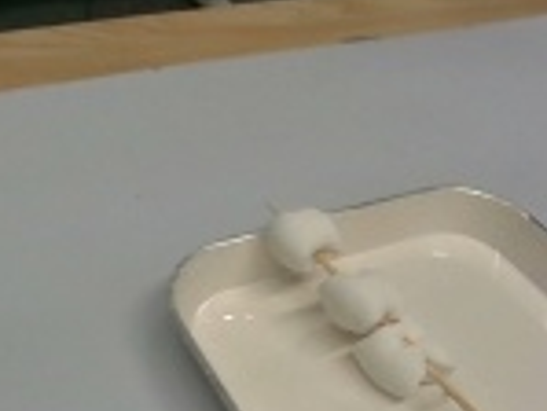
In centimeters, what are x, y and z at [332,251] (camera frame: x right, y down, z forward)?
(2.0, 1.7, 28.4)

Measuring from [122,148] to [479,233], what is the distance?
15.2 centimetres

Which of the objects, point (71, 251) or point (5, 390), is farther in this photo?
point (71, 251)

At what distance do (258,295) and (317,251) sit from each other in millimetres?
26

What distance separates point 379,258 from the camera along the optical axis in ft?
1.009

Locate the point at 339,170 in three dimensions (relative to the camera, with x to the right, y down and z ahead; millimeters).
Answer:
(28, -15, 355)

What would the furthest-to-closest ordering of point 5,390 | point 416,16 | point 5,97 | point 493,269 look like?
point 416,16 > point 5,97 > point 493,269 > point 5,390

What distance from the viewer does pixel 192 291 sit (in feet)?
0.873

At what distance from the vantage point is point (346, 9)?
53.9cm

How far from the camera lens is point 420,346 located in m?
0.253

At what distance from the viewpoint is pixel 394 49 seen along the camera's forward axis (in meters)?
0.455

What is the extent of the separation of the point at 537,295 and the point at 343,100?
14.6cm

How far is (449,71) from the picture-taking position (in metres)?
0.445

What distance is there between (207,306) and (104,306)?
0.116 ft

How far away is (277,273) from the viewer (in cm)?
29.1

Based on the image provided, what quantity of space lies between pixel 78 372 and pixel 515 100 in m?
0.281

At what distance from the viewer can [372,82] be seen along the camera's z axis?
16.66 inches

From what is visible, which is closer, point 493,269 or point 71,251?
point 71,251

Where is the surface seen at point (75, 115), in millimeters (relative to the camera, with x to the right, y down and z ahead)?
(-90, -40, 359)

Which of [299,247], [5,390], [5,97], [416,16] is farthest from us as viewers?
[416,16]

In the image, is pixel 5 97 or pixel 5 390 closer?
pixel 5 390

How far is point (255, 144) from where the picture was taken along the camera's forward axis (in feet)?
1.183

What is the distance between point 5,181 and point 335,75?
18.5 cm
